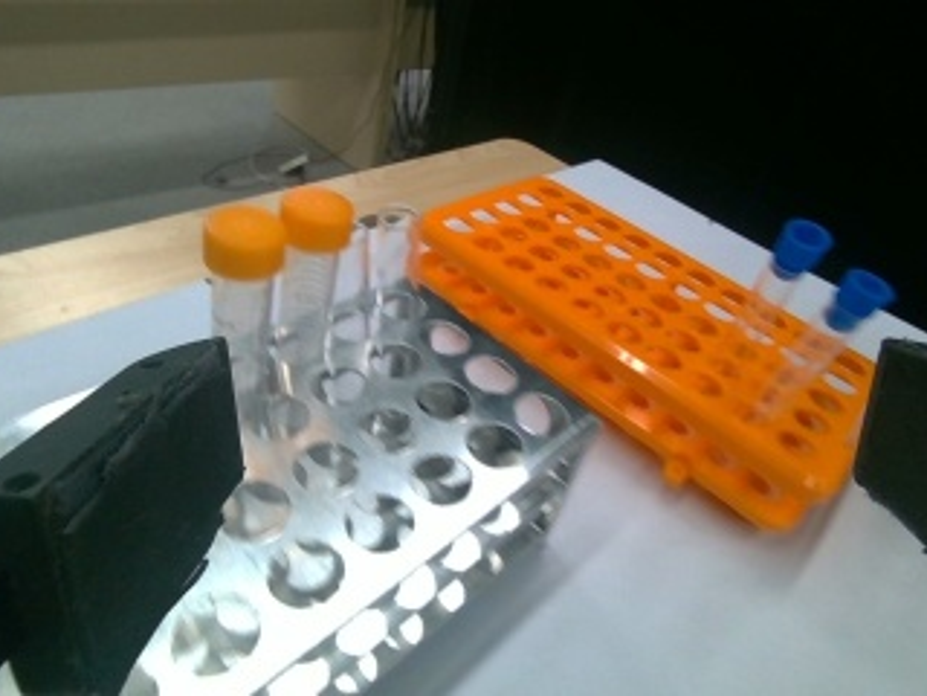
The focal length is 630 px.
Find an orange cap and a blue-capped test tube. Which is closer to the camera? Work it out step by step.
Orange cap: pixel (244, 230), depth ≈ 16.2 cm
Blue-capped test tube: pixel (867, 294), depth ≈ 22.0 cm
Comparison: 16.2 < 22.0
Closer: orange cap
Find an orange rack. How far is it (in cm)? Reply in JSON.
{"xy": [609, 311], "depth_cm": 31.5}
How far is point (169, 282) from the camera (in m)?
0.369
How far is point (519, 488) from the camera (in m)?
0.191
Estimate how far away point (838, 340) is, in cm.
23.3
